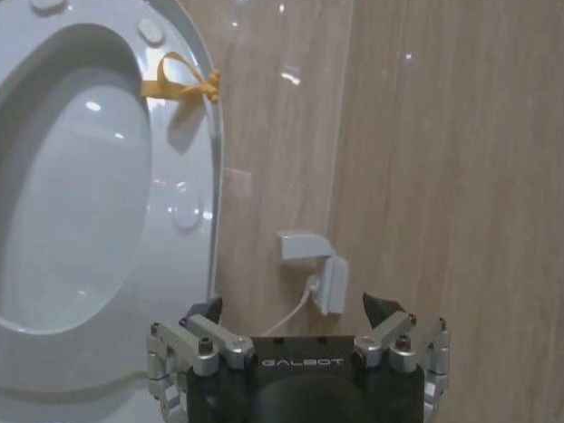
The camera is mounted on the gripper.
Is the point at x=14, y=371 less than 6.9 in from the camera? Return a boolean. false
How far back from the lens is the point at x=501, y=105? 13.6 in
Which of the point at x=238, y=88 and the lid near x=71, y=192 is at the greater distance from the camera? the point at x=238, y=88
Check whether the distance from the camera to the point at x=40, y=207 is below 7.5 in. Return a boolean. false
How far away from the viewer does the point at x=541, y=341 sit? 10.6 in
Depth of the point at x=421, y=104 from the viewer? 19.3 in
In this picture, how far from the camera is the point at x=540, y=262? 11.0 in
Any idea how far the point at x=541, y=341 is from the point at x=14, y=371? 22.1 in
